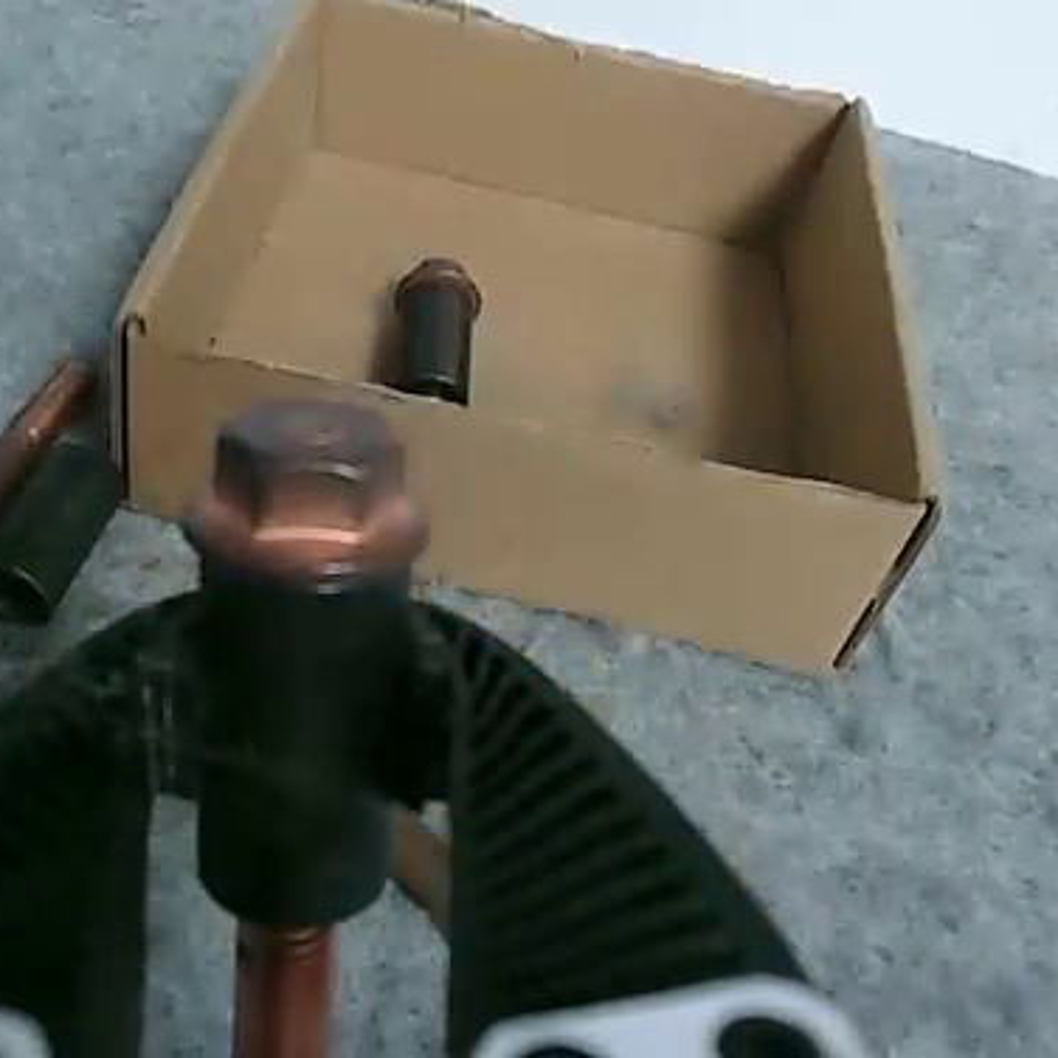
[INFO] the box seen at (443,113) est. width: 15.0 centimetres
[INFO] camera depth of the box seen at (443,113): 35.9 centimetres
